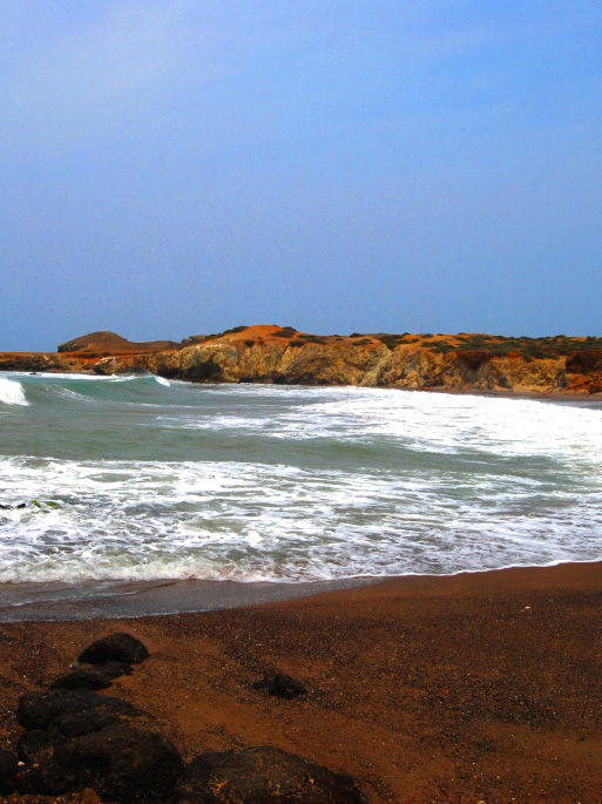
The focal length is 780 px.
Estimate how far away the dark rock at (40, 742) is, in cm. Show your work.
Edges: (15, 742), (64, 742)
Real size ~ 18.8 cm
Size in the image = 64 - 15 = 49 px
Depth = focal length * real size / size in the image = 780 * 18.8 / 49 = 299.3 cm
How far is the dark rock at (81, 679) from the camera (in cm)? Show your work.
Edges: (53, 680), (113, 681)
Real size ~ 27.8 cm
Size in the image = sqrt((113 - 53)**2 + (681 - 680)**2) = 60 px
Depth = focal length * real size / size in the image = 780 * 27.8 / 60 = 361.4 cm
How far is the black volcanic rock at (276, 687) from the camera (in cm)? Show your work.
Edges: (255, 681), (307, 693)
Real size ~ 25.5 cm
Size in the image = sqrt((307 - 255)**2 + (693 - 681)**2) = 53 px
Depth = focal length * real size / size in the image = 780 * 25.5 / 53 = 375.3 cm
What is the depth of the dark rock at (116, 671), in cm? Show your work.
Edges: (93, 667), (134, 670)
Real size ~ 20.3 cm
Size in the image = sqrt((134 - 93)**2 + (670 - 667)**2) = 41 px
Depth = focal length * real size / size in the image = 780 * 20.3 / 41 = 386.2 cm
